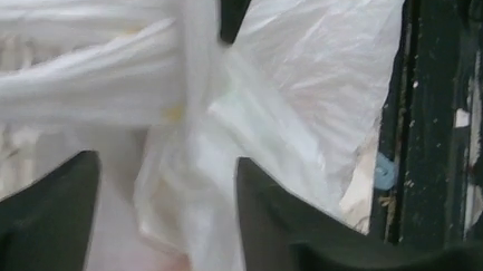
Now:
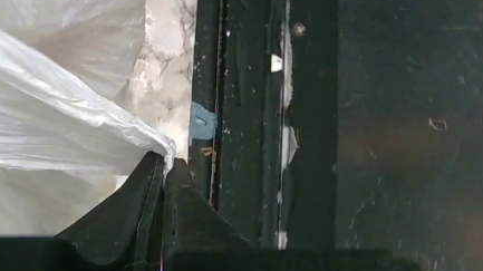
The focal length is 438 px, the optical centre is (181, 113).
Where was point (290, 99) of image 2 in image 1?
[477, 157]
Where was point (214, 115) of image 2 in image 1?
[394, 165]
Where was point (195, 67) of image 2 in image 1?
[380, 116]
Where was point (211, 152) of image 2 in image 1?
[388, 202]
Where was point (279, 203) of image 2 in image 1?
hidden
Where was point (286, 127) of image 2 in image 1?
[471, 186]
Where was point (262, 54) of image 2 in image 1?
[448, 108]
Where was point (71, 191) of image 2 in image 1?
hidden
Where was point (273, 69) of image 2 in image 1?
[458, 125]
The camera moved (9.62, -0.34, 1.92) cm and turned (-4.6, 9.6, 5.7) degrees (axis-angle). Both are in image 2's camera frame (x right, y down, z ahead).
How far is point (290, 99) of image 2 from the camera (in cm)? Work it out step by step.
In image 1: (477, 157)
Lens distortion: small
With the camera's turn undone = (477, 157) rotated by (4.6, -9.6, -5.7) degrees = (381, 96)
Shift in x = 381 - 290 = 91 px
Pixels from centre = 381 - 181 = 200 px
Depth = (focal length × move right - pixels from centre × move ahead) / shift = (438 × 9.62 - 200 × 1.92) / 91 = (4213.56 - 384) / 91 = 3829.56 / 91 = 42.1 cm
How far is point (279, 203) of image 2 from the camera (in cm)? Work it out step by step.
In image 1: hidden, so can't triangulate
Estimated depth ≈ 40.2 cm
